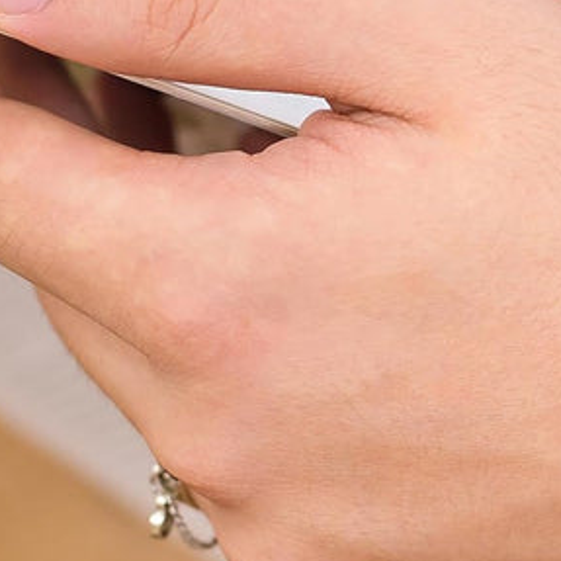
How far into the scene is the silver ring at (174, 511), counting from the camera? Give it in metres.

0.359 metres

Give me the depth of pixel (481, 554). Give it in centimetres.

34.8 centimetres

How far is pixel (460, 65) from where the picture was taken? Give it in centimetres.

32.1 centimetres

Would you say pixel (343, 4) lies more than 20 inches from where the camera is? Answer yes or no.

no

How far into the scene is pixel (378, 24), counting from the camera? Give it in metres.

0.318 metres

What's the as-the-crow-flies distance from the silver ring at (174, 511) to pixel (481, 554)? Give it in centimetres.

5.2 centimetres

